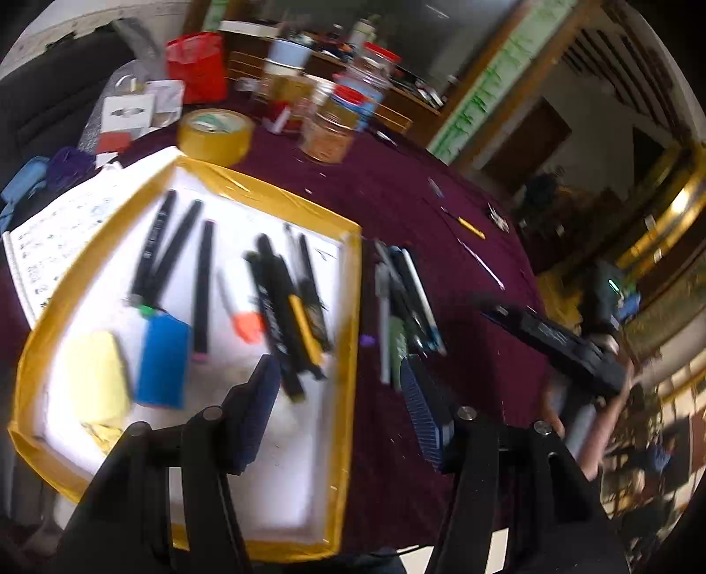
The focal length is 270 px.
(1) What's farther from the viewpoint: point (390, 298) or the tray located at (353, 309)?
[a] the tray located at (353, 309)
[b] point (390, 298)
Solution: b
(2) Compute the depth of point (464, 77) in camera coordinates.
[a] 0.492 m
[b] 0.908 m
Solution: b
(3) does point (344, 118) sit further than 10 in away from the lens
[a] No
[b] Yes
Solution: b
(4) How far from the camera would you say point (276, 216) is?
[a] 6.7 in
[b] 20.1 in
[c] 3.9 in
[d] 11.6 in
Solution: d
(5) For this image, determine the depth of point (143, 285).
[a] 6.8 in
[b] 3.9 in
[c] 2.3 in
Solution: a
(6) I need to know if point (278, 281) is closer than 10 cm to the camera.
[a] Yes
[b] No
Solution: b
